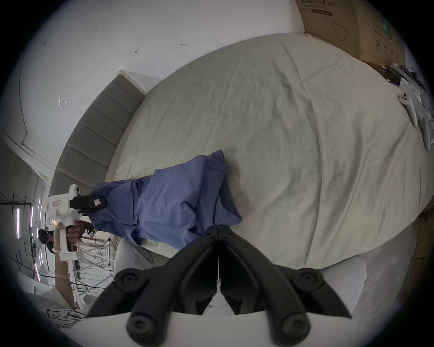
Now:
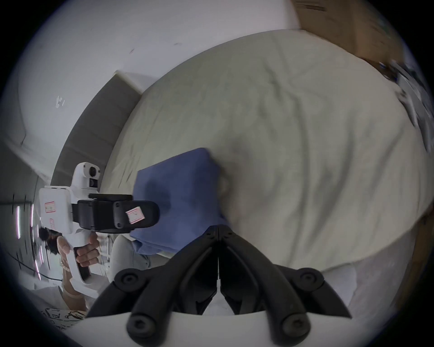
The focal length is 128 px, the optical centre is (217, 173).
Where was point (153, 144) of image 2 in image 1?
[161, 144]
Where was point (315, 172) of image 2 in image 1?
[327, 170]
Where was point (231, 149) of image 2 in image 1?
[246, 149]
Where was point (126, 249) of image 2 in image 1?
[130, 251]
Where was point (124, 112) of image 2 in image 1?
[128, 112]
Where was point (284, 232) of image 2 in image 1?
[301, 228]
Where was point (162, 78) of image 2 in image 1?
[167, 79]
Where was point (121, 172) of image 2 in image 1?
[126, 172]
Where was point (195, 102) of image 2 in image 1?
[204, 102]
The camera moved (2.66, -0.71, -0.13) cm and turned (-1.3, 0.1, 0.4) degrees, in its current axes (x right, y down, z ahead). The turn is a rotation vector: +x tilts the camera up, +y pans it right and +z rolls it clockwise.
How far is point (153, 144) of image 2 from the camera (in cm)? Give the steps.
In image 1: (161, 144)
Lens distortion: too large to triangulate
Depth by eye: about 37.5 cm
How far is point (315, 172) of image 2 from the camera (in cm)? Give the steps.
In image 1: (327, 170)
Lens distortion: too large to triangulate
Depth by eye: about 15.1 cm
